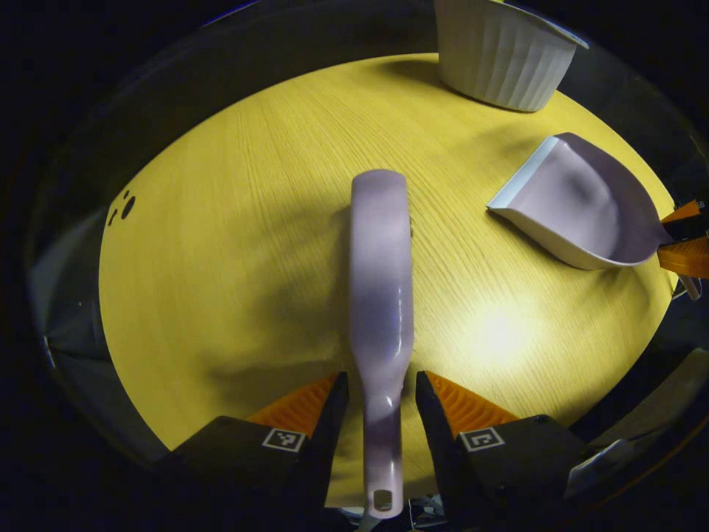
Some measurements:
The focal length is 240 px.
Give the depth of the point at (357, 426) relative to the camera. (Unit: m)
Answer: Approx. 0.142 metres
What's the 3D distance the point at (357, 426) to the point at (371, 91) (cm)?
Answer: Approx. 42.6 centimetres
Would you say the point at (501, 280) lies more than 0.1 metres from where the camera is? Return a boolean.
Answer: True
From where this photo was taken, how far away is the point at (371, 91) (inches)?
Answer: Approx. 9.5 inches
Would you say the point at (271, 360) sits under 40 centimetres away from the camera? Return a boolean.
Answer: True
